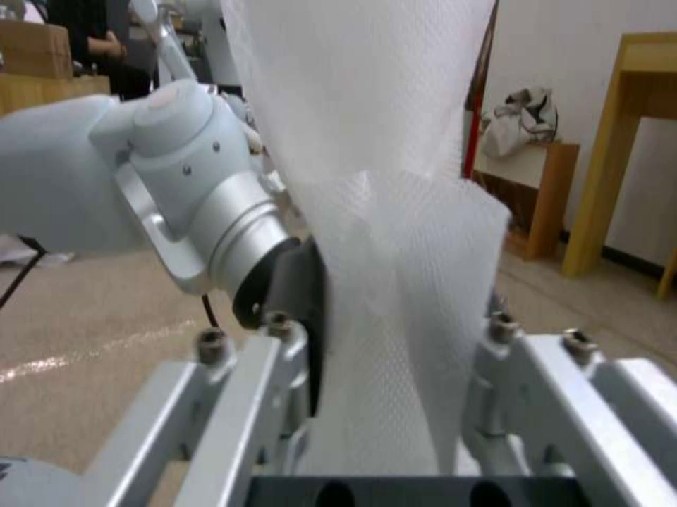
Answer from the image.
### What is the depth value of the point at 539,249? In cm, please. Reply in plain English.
From the viewpoint of this photo, the point at 539,249 is 176.5 cm away.

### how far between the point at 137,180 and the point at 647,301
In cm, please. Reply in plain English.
The Euclidean distance from the point at 137,180 to the point at 647,301 measures 190.6 cm.

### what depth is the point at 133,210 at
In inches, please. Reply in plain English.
The point at 133,210 has a depth from the camera of 10.3 in.

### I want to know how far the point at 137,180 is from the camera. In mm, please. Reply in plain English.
Along the camera's viewing axis, the point at 137,180 is 266 mm out.

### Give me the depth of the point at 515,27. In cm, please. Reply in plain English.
The camera is separated from the point at 515,27 by 217.7 cm.

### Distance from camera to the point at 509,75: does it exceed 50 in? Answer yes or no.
Yes.

